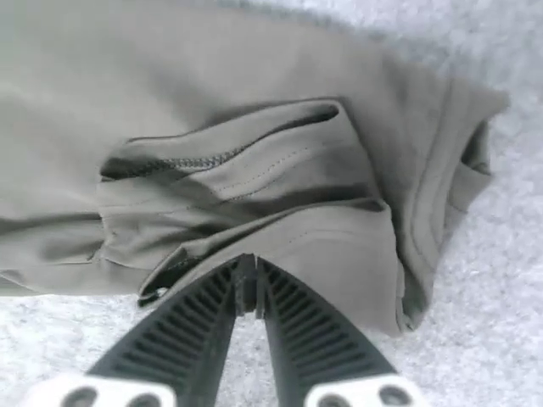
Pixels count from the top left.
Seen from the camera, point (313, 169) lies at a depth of 0.158 m.
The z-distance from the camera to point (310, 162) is 0.156 m.
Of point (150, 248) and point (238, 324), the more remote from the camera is point (238, 324).
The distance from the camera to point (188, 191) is 0.162 m.
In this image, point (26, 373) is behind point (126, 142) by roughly 0.075 m.
